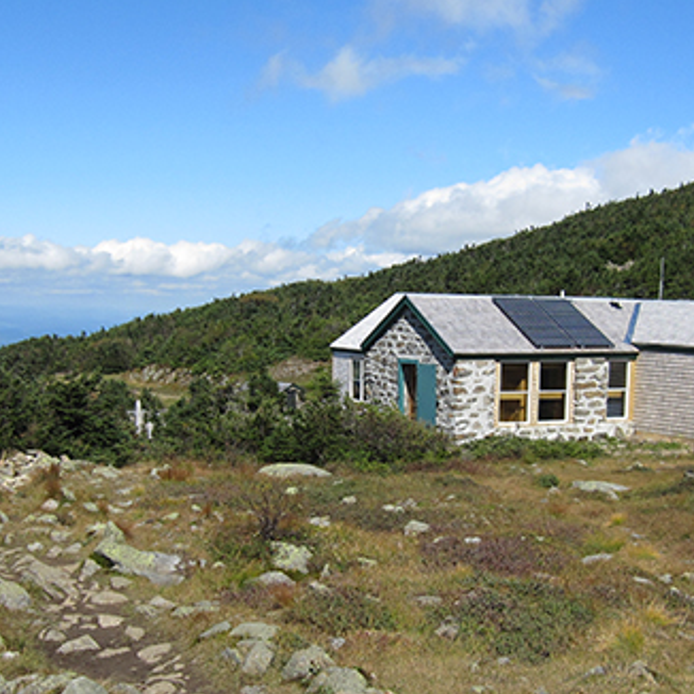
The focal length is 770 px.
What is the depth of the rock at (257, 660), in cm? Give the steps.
Edge pixels: (266, 641), (249, 675)
True size ~ 32.0 cm
Size in the image = sqrt((266 - 249)**2 + (675 - 641)**2) = 38 px
Depth = focal length * true size / size in the image = 770 * 32.0 / 38 = 648.4 cm
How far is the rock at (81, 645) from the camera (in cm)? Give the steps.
Edge pixels: (57, 650), (99, 645)
True size ~ 39.2 cm
Size in the image = sqrt((99 - 57)**2 + (650 - 645)**2) = 42 px
Depth = focal length * true size / size in the image = 770 * 39.2 / 42 = 718.7 cm
